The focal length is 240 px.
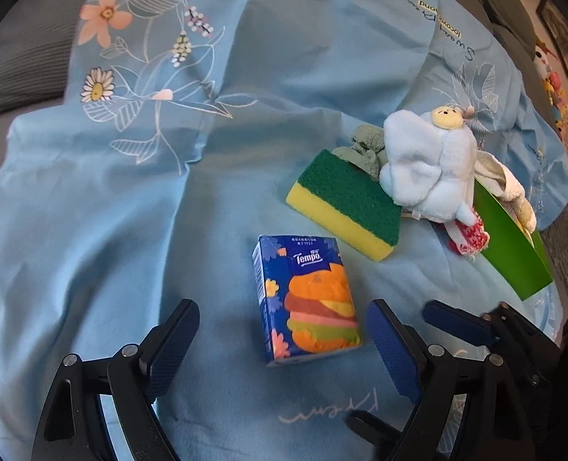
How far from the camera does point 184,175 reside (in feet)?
0.551

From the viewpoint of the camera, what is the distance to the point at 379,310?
0.324 feet

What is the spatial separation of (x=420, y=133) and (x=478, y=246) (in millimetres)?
144

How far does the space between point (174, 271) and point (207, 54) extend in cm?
26.5

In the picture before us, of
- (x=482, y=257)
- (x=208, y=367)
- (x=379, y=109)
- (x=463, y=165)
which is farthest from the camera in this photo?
(x=379, y=109)

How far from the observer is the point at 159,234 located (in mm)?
141

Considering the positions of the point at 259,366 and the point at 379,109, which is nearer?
the point at 259,366

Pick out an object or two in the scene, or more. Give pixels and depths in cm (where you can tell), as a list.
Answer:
- blue floral sheet (113,212): 14.0 cm
- green box (509,239)
- small grey-green cloth (367,147): 21.7 cm
- Tempo tissue pack (307,300): 12.0 cm

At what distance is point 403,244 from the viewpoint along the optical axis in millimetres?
202

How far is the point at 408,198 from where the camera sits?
165mm

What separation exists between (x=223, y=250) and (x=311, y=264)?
0.058 meters

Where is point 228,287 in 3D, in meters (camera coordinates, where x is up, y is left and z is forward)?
(-0.034, 0.034, 0.138)

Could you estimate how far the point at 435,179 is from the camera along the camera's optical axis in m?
0.158

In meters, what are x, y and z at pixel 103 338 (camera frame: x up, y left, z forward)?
(-0.061, 0.103, 0.096)

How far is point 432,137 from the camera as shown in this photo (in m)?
0.145

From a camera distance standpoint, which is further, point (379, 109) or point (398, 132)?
point (379, 109)

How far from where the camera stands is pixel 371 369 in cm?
12.9

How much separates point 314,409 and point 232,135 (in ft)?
0.668
